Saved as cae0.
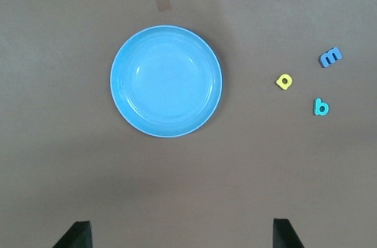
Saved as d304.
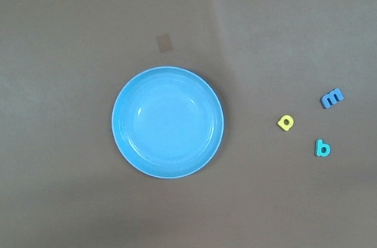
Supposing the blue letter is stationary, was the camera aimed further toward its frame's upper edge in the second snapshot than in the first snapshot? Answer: yes
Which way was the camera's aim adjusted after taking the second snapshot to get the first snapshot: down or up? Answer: down
